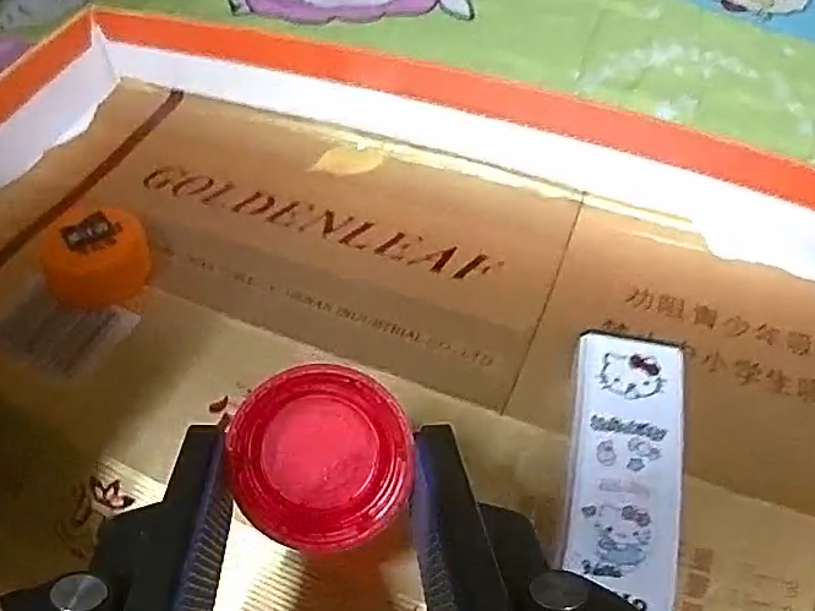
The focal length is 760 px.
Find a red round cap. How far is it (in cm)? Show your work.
Position in the image: (322, 443)
Edge pixels: (320, 364), (320, 552)
Apparent size = 552 - 364 = 188 px
Physical size ≈ 3.0 cm
Depth = focal length × physical size / apparent size = 760 × 3.0 / 188 = 12.1 cm
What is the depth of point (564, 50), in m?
0.281
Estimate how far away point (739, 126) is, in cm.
24.5
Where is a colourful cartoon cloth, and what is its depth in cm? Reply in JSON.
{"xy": [709, 23], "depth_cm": 29.5}
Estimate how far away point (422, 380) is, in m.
0.175
